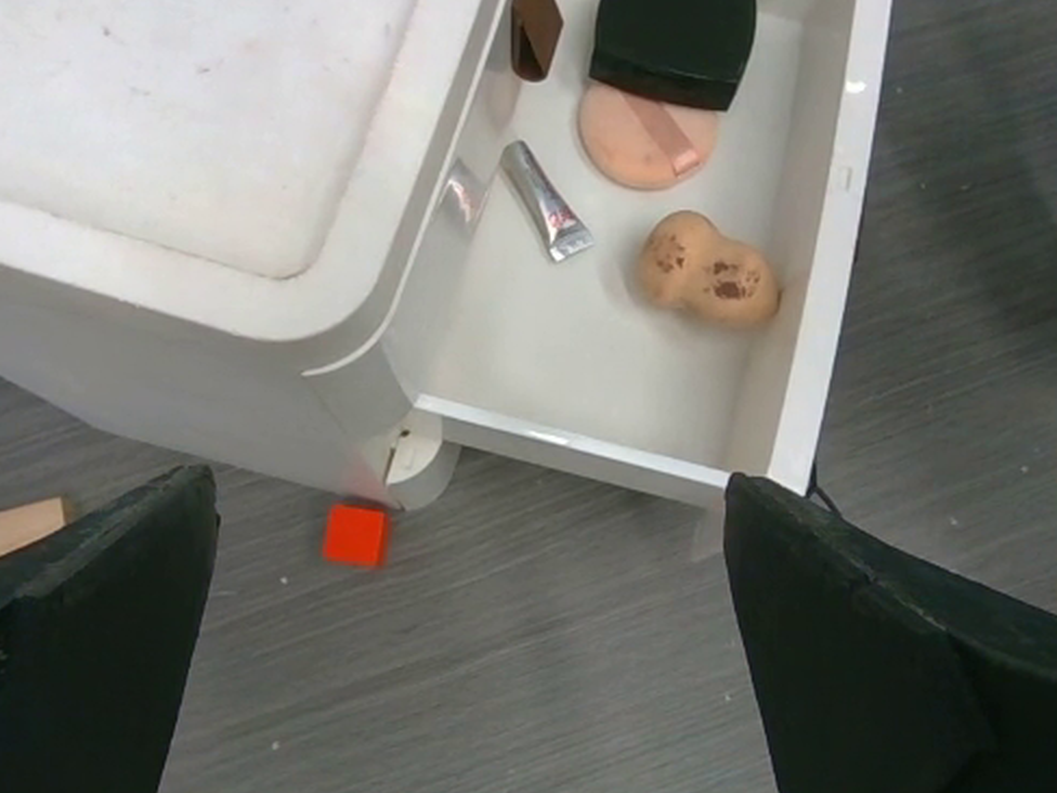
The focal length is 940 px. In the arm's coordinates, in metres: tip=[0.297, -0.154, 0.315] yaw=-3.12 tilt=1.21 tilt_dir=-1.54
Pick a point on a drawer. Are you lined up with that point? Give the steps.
Drawer: at (581, 382)
Going straight down, the gripper lands at: (486, 630)
Error right in the picture ≈ 0.039 m
Error up in the picture ≈ 0.090 m
Picture right, in the arm's axes = (cos(yaw), sin(yaw)) = (cos(-3.12), sin(-3.12)) = (-1.000, -0.022)
Picture up, in the arm's axes = (-sin(yaw), cos(yaw)) = (0.022, -1.000)
Move = error right × picture right + error up × picture up = 0.039 × (-1.000, -0.022) + 0.090 × (0.022, -1.000) = (-0.037, -0.091) m
Goal = tip + move = (0.297, -0.154) + (-0.037, -0.091) = (0.260, -0.245) m
Distance to move = √((-0.037)² + (-0.091)²) = 0.098 m
Lined up (within 0.02 m)? 0.098 ≥ 0.02, so no
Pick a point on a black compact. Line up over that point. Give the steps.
Black compact: at (676, 14)
Going straight down, the gripper lands at: (486, 630)
Error right in the picture ≈ 0.081 m
Error up in the picture ≈ 0.241 m
Picture right, in the arm's axes = (cos(yaw), sin(yaw)) = (cos(-3.12), sin(-3.12)) = (-1.000, -0.022)
Picture up, in the arm's axes = (-sin(yaw), cos(yaw)) = (0.022, -1.000)
Move = error right × picture right + error up × picture up = 0.081 × (-1.000, -0.022) + 0.241 × (0.022, -1.000) = (-0.076, -0.243) m
Goal = tip + move = (0.297, -0.154) + (-0.076, -0.243) = (0.221, -0.397) m
Distance to move = √((-0.076)² + (-0.243)²) = 0.255 m
Lined up to begin with (within 0.02 m)? 0.255 ≥ 0.02, so no
